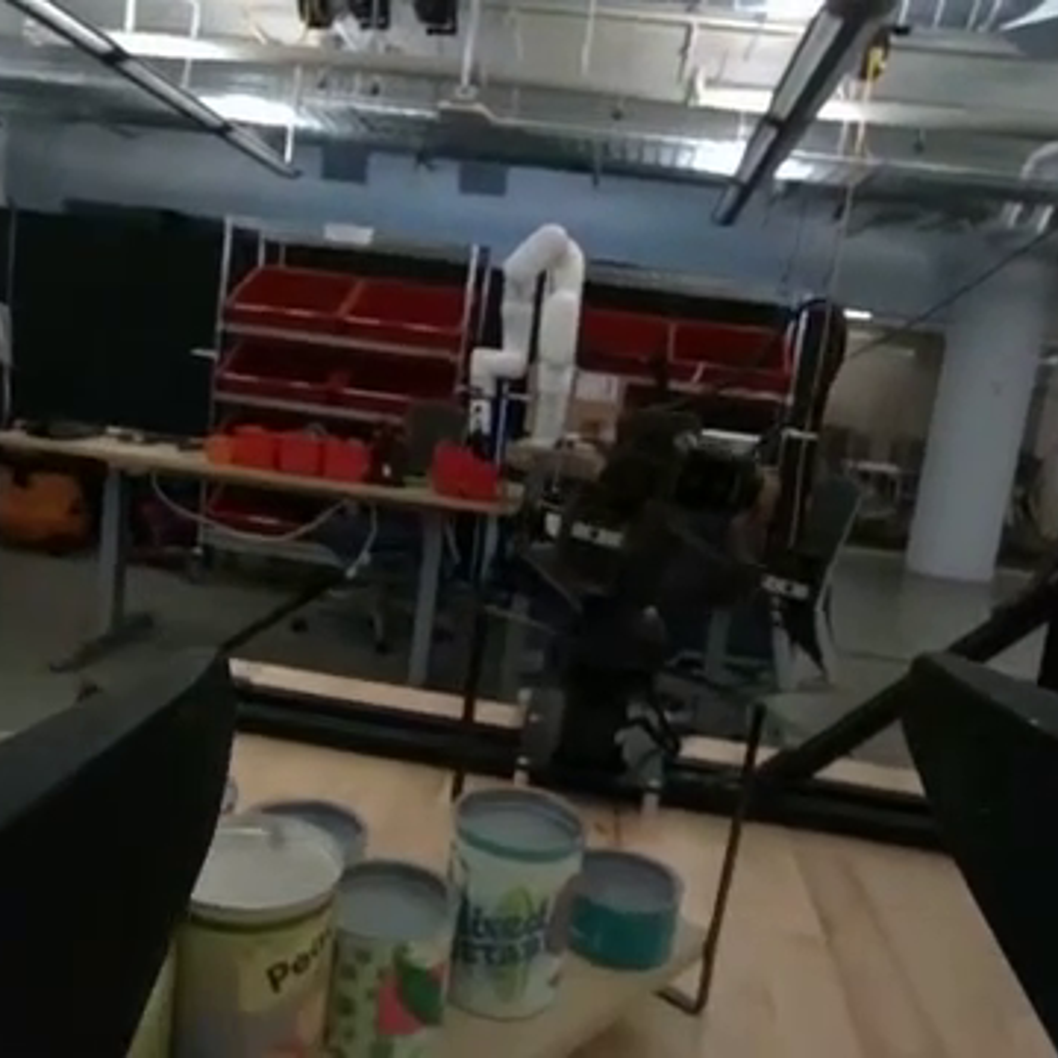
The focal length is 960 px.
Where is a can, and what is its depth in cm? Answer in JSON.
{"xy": [518, 824], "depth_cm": 45.8}
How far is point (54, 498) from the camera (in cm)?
450.0
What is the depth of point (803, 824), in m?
0.802
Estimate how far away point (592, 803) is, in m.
0.791
